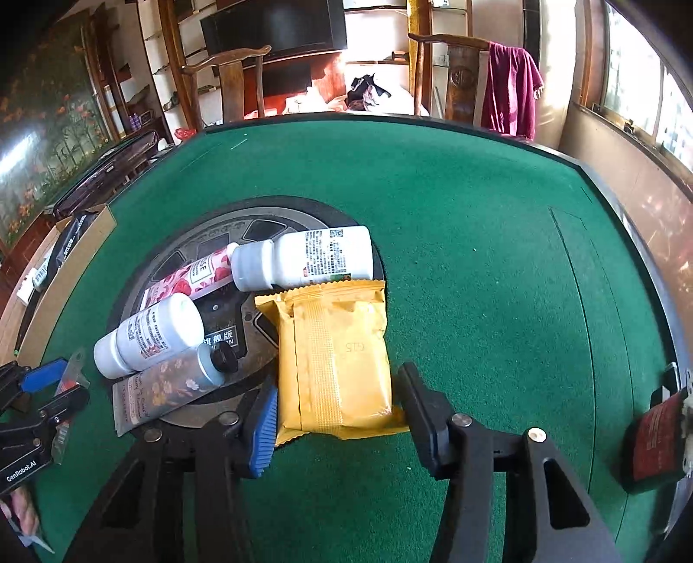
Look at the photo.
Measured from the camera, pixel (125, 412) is 4.3 inches away.
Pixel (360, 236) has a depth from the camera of 5.4 inches.
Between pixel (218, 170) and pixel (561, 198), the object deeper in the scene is pixel (218, 170).
